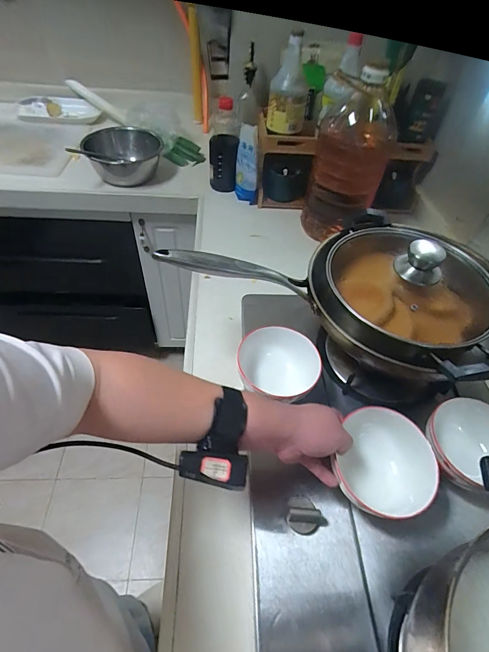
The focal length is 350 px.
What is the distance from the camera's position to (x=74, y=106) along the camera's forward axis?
113.2cm

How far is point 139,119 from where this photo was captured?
0.974 metres

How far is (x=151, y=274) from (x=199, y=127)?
1.829ft

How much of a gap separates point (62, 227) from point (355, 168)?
0.765 meters

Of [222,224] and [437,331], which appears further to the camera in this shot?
[222,224]

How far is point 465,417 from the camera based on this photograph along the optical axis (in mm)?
505

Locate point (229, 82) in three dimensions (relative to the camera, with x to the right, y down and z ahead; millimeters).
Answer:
(-42, -659, 946)

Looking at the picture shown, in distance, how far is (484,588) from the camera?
0.342 meters

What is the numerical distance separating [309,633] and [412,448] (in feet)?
0.775

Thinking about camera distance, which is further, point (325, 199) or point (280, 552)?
point (325, 199)

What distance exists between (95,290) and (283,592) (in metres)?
1.015

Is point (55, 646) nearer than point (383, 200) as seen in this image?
Yes

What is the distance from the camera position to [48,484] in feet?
3.558

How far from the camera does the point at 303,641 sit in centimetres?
37.8

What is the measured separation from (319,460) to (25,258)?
1026 mm

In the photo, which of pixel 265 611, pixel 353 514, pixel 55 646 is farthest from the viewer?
pixel 353 514

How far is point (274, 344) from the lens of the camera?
0.561 m

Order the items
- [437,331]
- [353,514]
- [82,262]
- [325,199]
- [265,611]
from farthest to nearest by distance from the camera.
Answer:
1. [82,262]
2. [325,199]
3. [437,331]
4. [353,514]
5. [265,611]

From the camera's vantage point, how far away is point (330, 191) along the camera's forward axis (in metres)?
0.773

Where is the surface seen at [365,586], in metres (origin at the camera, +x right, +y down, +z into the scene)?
(0.143, 0.308, 0.413)

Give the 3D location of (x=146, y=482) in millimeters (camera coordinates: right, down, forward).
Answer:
(-325, 518, 1153)

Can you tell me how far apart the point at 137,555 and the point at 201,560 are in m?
0.790

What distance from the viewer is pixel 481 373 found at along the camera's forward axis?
0.411 m
